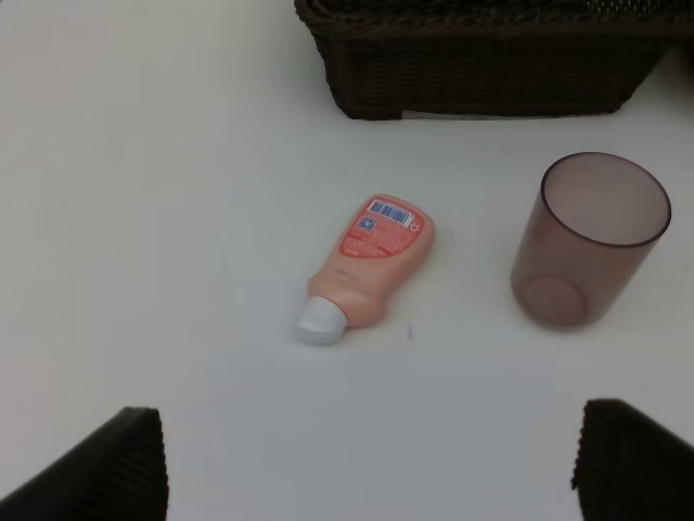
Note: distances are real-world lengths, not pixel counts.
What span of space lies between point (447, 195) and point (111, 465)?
416 mm

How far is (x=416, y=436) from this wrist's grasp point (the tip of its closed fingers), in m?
0.27

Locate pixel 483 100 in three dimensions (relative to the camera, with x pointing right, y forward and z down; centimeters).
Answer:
(10.2, 51.6, -12.7)

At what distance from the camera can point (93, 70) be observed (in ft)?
1.86

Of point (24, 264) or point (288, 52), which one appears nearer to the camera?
point (24, 264)

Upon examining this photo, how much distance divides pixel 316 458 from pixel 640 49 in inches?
14.11

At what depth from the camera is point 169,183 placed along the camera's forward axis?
492 mm

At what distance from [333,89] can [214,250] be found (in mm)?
169

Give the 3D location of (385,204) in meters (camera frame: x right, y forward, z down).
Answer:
(0.022, 0.442, -0.040)

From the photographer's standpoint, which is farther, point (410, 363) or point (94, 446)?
point (410, 363)

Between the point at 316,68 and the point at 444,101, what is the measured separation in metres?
0.13

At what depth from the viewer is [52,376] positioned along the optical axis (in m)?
0.40

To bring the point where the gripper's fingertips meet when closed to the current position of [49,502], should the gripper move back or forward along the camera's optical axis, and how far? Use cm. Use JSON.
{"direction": "back", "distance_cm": 3.6}

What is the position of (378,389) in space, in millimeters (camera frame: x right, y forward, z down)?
(16, 397, 76)

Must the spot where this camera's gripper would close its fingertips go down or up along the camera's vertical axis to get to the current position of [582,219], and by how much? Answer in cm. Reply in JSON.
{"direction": "up", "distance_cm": 5.7}

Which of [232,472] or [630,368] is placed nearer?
[232,472]

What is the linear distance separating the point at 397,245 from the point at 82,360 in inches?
8.12

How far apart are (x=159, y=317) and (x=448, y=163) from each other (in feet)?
0.81

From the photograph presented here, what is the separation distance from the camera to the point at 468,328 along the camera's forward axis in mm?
424

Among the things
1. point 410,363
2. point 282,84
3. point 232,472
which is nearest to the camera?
point 232,472

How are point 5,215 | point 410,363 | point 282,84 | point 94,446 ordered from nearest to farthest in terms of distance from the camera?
point 94,446, point 410,363, point 5,215, point 282,84

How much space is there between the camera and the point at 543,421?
0.39m

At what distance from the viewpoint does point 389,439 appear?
37.9 centimetres

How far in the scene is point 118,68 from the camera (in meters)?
0.57

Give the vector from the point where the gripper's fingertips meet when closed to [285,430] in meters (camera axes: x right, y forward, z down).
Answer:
(-0.042, 0.256, 0.066)

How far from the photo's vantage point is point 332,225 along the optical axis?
47.3 centimetres

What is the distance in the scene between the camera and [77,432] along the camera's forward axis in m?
0.38
